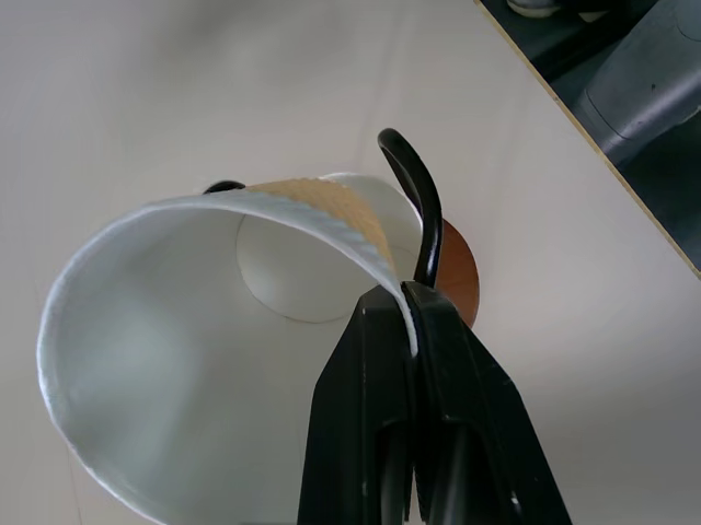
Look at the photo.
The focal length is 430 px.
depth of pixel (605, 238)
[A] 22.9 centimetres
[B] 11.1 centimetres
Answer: [A] 22.9 centimetres
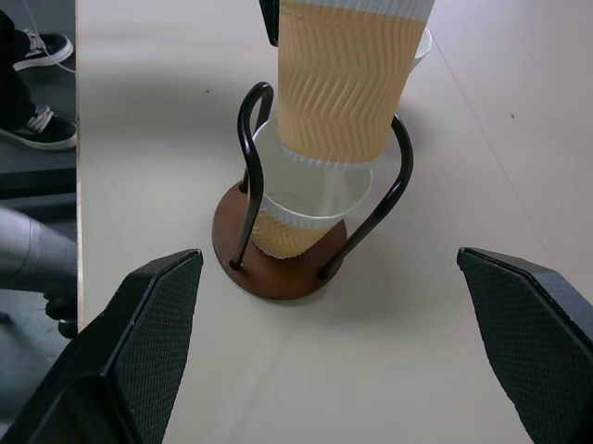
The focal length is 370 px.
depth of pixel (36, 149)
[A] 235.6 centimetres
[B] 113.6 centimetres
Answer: [B] 113.6 centimetres
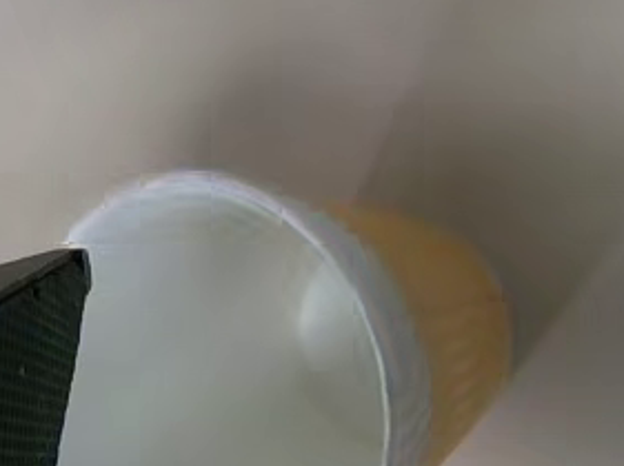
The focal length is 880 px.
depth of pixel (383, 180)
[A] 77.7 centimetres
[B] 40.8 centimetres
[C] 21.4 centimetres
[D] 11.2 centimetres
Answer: [C] 21.4 centimetres
